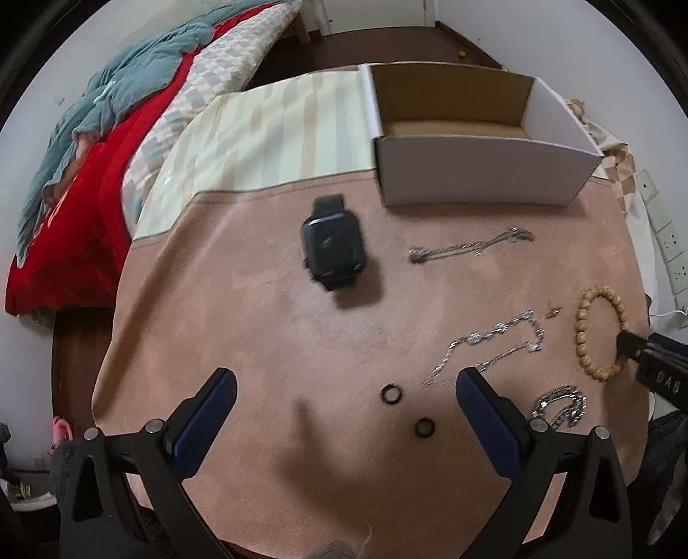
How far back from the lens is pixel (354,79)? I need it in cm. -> 26.4 centimetres
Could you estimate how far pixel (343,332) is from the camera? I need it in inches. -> 6.8 inches
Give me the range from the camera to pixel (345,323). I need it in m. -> 0.174 metres
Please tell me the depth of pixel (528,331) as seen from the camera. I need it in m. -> 0.149 metres
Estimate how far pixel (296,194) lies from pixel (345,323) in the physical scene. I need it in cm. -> 12.2 centimetres
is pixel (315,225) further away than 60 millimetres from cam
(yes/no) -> Yes
